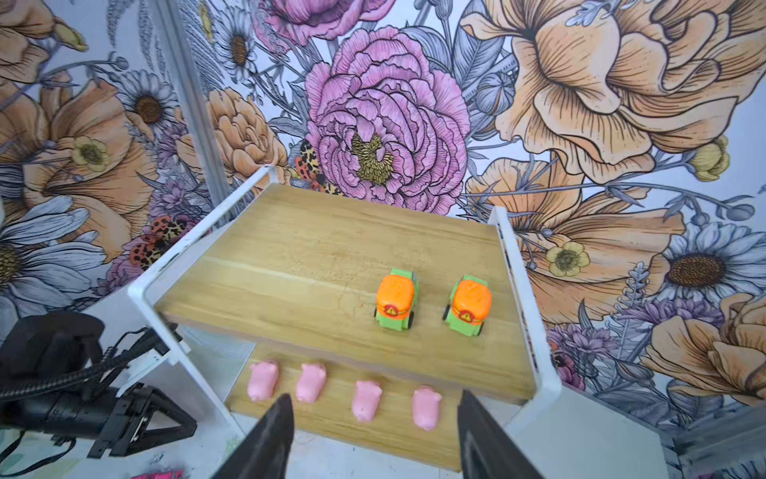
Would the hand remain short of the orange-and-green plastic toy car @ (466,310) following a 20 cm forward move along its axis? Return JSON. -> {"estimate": false}
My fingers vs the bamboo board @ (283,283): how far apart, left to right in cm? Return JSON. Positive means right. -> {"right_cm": -7.8}
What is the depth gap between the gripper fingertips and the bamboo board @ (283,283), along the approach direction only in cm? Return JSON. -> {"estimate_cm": 13.8}
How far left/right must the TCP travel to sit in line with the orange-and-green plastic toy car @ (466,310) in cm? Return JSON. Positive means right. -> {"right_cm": 6.7}
